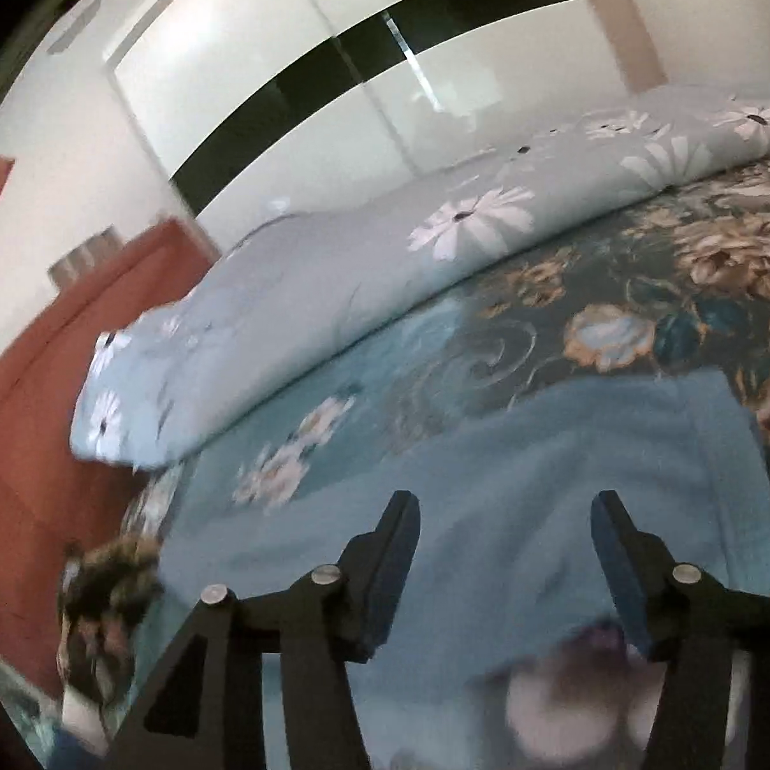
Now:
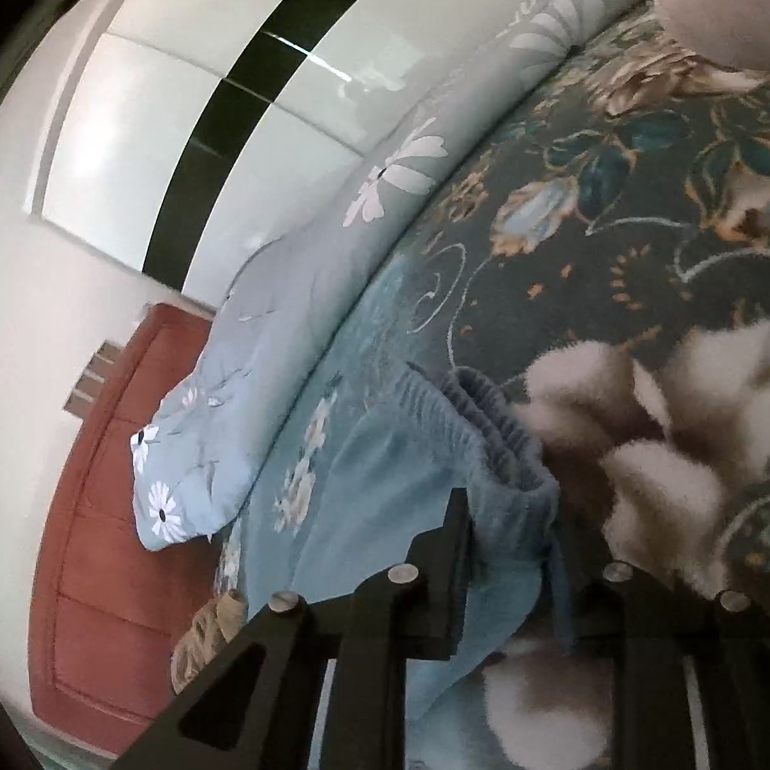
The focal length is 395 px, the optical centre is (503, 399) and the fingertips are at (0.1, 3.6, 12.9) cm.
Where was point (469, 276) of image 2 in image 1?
[537, 362]
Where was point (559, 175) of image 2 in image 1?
[638, 313]
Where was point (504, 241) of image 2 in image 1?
[578, 347]
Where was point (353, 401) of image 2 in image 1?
[378, 420]
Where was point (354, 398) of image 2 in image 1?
[380, 418]
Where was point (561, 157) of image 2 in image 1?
[642, 296]
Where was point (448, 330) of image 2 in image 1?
[508, 403]
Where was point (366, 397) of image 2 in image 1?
[398, 424]
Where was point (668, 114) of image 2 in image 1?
[739, 306]
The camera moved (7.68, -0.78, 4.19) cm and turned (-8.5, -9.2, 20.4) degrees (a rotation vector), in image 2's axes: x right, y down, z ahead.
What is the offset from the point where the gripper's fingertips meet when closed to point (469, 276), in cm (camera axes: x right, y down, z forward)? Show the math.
In image 1: (537, 362)
Lens distortion: small
With the camera's turn undone = (537, 362) rotated by (8.5, 9.2, -20.4) degrees = (576, 279)
Disparity in x = 576 - 469 = 107 px
Pixels from centre = 576 - 503 = 73 px
Depth = (focal length · move right - pixels from centre · move ahead) / disparity = (395 · 7.68 - 73 · 4.19) / 107 = (3033.6 - 305.87) / 107 = 2727.73 / 107 = 25.5 cm
Right of the camera ≈ -2.3 cm
Down from the camera ≈ -8.3 cm
Offset = (right, down, depth) - fingertips = (-2.3, -8.3, 25.5) - (0.1, 3.6, 12.9) = (-2.4, -11.9, 12.6) cm
Between the fingers? no
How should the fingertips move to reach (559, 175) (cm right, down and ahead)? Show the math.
In image 1: (638, 313)
Lens distortion: large, but it mostly cancels out here
With the camera's turn undone = (638, 313) rotated by (8.5, 9.2, -20.4) degrees = (667, 182)
Disparity in x = 667 - 559 = 108 px
Pixels from centre = 667 - 503 = 164 px
Depth = (focal length · move right - pixels from centre · move ahead) / disparity = (395 · 7.68 - 164 · 4.19) / 108 = (3033.6 - 687.16) / 108 = 2346.44 / 108 = 21.7 cm
Right of the camera ≈ 3.6 cm
Down from the camera ≈ -14.1 cm
Offset = (right, down, depth) - fingertips = (3.6, -14.1, 21.7) - (0.1, 3.6, 12.9) = (3.5, -17.7, 8.8) cm
Between the fingers? no
